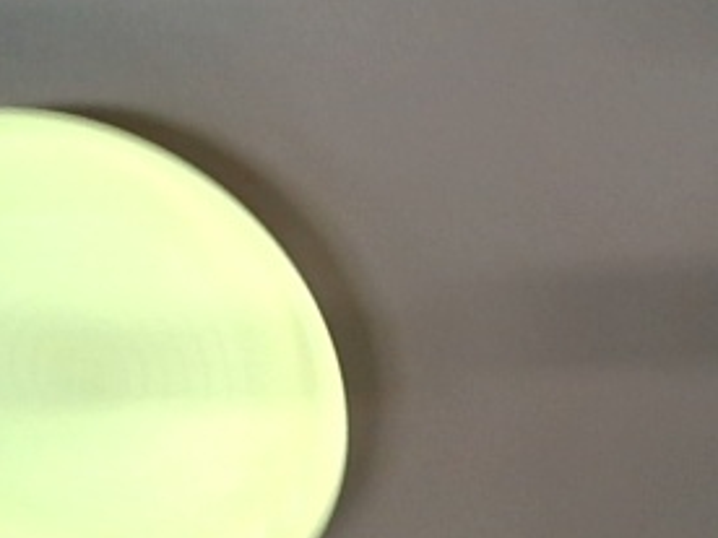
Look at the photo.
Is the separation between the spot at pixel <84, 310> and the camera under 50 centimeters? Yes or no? yes
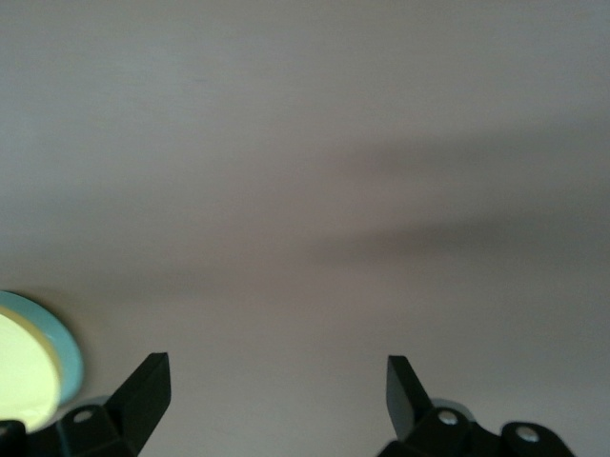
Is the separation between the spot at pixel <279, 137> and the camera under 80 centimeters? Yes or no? yes
